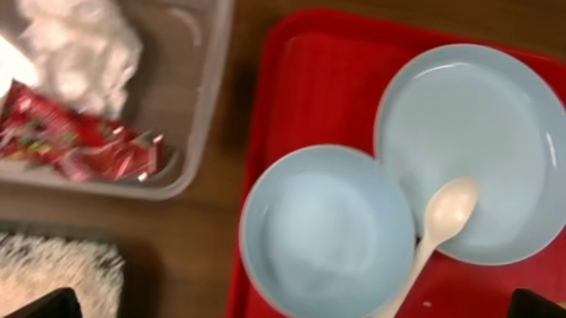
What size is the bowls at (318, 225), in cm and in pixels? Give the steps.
Physical span ≈ 12.7 cm
Endpoints: (270, 165), (382, 305)
Apparent span = sqrt((382 - 270)^2 + (305 - 165)^2) = 179 px
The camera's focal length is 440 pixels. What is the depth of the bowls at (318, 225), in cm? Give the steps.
Depth = focal length * physical span / apparent span = 440 * 12.7 / 179 = 31.2 cm
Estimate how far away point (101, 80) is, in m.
0.309
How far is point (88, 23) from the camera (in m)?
0.300
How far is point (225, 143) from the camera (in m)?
0.342
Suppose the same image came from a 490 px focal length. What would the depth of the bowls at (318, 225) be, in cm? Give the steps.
Depth = focal length * physical span / apparent span = 490 * 12.7 / 179 = 34.8 cm
